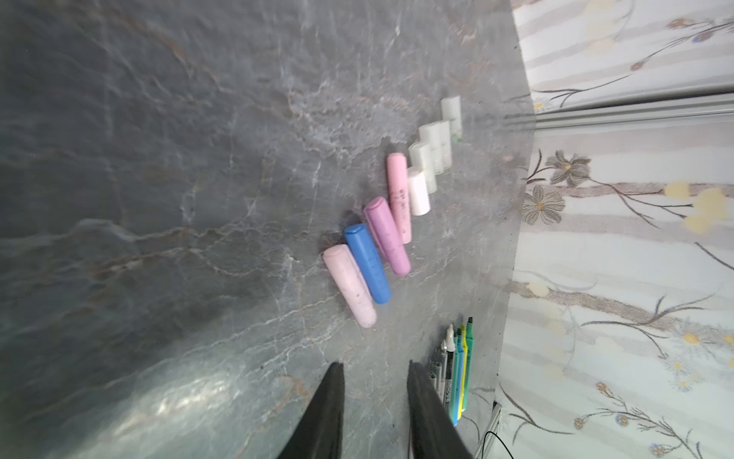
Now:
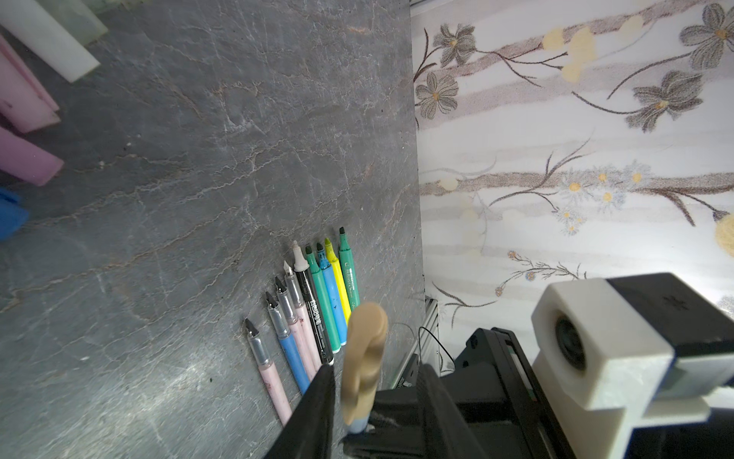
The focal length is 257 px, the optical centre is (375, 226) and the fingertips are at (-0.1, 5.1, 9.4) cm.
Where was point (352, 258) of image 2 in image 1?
[472, 347]
